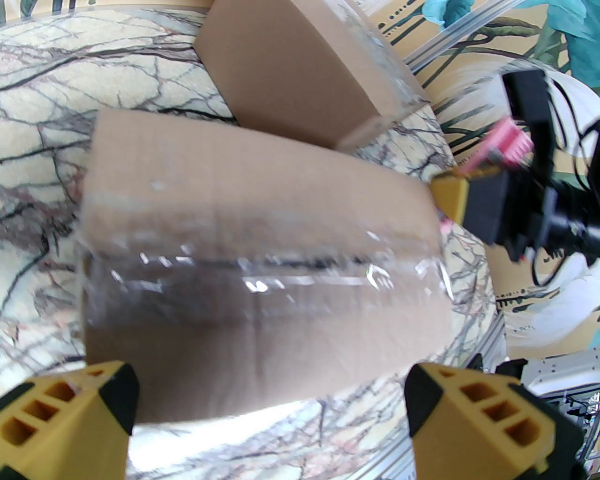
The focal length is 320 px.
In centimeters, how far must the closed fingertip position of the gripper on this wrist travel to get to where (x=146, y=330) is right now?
4.4

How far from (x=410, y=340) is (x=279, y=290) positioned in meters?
0.10

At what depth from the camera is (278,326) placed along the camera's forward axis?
129mm

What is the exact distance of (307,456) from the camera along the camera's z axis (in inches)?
11.15

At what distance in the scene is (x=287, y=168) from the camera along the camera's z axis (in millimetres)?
155

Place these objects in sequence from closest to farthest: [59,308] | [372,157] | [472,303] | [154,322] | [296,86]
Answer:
[154,322] < [59,308] < [296,86] < [372,157] < [472,303]

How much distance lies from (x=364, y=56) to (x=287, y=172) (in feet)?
0.56

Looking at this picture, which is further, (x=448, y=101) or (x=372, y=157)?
(x=448, y=101)

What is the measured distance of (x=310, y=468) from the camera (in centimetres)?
27.9

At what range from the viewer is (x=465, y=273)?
1.802 ft

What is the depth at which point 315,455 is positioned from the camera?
288mm

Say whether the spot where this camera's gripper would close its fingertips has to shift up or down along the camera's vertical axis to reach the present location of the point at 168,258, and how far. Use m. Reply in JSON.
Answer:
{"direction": "up", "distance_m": 0.035}

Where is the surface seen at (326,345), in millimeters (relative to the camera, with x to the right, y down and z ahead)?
(26, 55, 140)

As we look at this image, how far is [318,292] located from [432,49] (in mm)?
838

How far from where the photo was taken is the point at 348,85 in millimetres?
230

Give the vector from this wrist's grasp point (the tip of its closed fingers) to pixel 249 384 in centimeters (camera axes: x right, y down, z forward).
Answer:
(-0.4, 1.8, 2.6)

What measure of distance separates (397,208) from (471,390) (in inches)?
5.55

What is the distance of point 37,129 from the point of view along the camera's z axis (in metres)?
0.23

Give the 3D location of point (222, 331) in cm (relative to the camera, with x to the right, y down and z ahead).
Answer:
(-1.9, 3.9, 11.7)

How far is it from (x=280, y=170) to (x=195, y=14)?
39.2cm

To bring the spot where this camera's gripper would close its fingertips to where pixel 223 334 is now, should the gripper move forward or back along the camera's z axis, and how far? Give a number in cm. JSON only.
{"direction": "forward", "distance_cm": 2.6}

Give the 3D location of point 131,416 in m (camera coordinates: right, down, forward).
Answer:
(-0.048, 0.063, 0.083)

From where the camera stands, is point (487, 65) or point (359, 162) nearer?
point (359, 162)

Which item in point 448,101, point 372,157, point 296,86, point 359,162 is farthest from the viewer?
point 448,101

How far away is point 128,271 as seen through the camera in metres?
0.10

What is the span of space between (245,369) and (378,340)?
0.08 meters

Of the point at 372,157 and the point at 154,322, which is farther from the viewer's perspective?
the point at 372,157
